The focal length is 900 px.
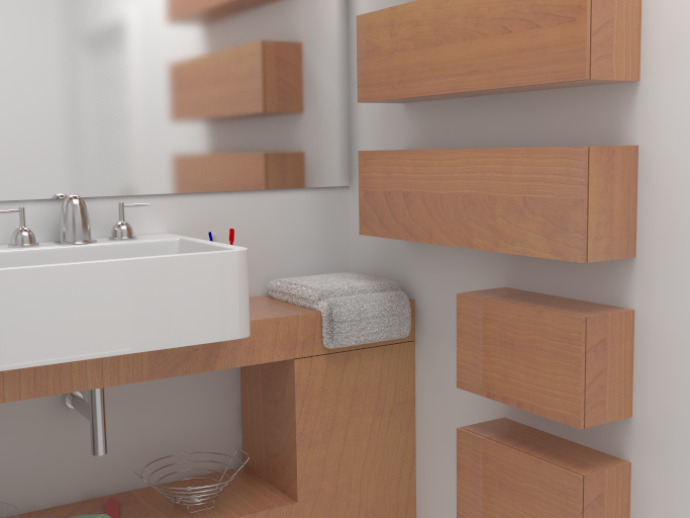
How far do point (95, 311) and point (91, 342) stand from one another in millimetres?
71

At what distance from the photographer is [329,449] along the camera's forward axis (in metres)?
2.58

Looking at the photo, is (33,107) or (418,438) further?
(418,438)

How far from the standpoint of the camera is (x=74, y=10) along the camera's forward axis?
95.3 inches

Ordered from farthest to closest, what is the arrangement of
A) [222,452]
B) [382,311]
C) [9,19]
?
[222,452]
[382,311]
[9,19]

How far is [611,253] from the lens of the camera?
1952 millimetres

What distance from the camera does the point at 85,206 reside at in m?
2.40

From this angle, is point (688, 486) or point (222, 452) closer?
point (688, 486)

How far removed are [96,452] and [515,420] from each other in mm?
1100

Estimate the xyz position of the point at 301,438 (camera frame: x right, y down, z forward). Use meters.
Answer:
(-0.12, 0.51, 2.53)

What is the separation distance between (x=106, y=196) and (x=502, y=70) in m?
1.16

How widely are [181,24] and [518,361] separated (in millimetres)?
1363

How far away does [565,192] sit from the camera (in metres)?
1.94

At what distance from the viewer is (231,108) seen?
2.70 meters

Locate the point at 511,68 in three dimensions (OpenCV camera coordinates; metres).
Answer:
(0.38, -0.43, 2.04)

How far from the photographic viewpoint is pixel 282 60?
278 centimetres

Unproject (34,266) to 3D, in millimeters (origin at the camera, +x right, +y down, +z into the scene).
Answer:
(-668, 16, 1906)

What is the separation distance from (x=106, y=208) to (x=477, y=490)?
127cm

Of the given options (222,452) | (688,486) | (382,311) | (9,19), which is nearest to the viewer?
(688,486)

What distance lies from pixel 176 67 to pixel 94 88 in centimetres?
25

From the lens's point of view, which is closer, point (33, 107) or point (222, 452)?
point (33, 107)

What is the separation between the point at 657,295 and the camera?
6.42 ft

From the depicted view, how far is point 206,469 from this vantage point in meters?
2.63
